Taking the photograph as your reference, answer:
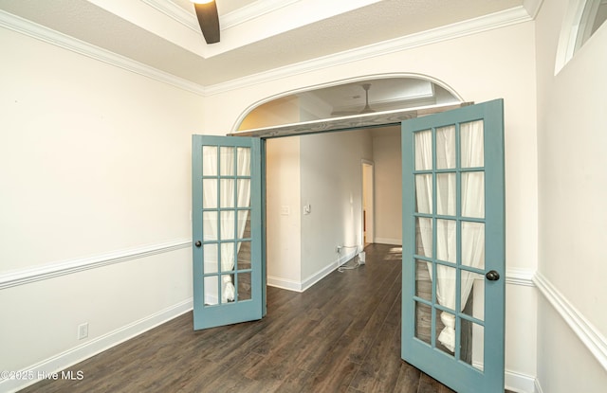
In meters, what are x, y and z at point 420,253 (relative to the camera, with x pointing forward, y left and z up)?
(2.23, -0.97, -0.47)

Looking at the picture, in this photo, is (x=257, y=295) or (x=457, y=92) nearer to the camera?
(x=457, y=92)

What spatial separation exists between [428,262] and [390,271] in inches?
118

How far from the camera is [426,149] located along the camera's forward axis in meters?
2.14

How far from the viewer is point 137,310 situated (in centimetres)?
281

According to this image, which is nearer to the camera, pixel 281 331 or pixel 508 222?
pixel 508 222

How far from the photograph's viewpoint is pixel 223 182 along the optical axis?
303 centimetres

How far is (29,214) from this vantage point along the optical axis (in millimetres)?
2115

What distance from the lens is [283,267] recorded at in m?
4.19

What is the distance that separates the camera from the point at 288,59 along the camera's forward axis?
2.74 meters

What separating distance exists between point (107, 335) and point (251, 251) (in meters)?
1.54

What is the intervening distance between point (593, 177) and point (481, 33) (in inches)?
57.9

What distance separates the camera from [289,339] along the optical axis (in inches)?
107

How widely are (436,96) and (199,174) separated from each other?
7.95 feet

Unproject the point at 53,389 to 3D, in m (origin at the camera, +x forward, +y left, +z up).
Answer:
(2.03, 1.89, -1.46)

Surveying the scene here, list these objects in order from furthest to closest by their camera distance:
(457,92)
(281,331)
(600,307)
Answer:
(281,331)
(457,92)
(600,307)

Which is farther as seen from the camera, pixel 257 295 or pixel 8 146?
pixel 257 295

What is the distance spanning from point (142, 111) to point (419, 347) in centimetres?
349

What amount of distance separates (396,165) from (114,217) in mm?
6574

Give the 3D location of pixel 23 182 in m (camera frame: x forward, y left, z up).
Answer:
(2.09, 2.17, 0.11)

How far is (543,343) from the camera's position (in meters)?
1.81

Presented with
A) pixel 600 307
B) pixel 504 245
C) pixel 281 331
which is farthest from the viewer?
pixel 281 331

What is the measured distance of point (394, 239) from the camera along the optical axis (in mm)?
7449
